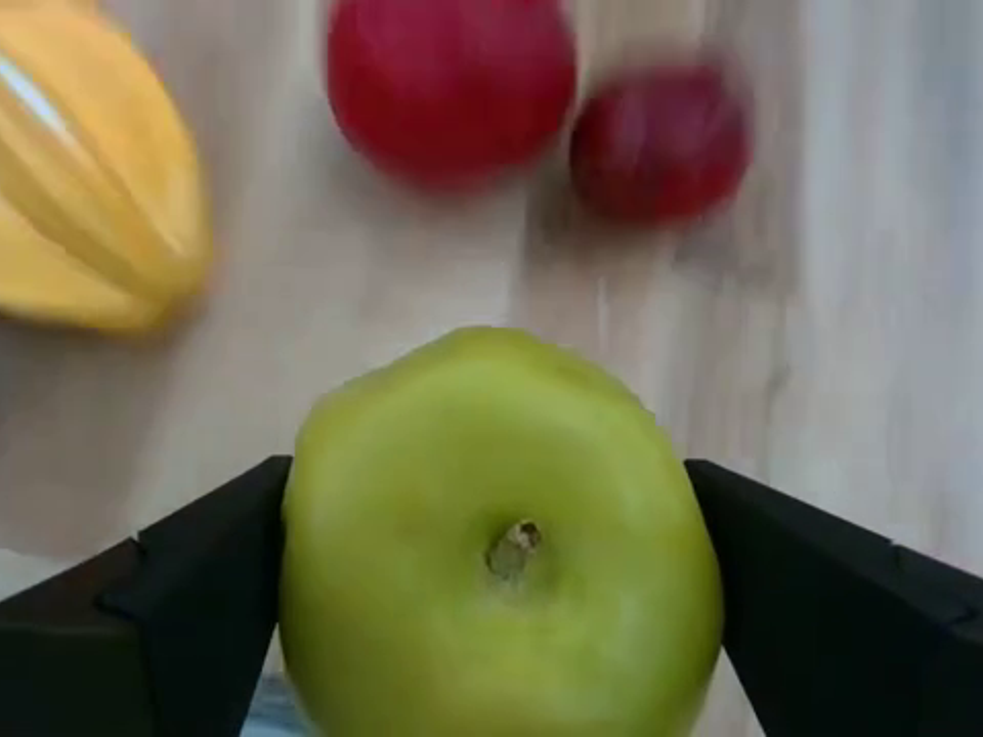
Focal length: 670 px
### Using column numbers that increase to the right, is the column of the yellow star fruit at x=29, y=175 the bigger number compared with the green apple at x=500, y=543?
no

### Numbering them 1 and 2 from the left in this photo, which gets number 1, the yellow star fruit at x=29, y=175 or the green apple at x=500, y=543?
the yellow star fruit

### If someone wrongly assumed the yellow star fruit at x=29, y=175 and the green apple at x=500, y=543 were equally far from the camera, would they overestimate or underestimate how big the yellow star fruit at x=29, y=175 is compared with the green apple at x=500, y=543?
underestimate

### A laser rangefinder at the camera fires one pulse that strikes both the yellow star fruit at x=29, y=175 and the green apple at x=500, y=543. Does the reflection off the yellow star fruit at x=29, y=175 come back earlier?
no

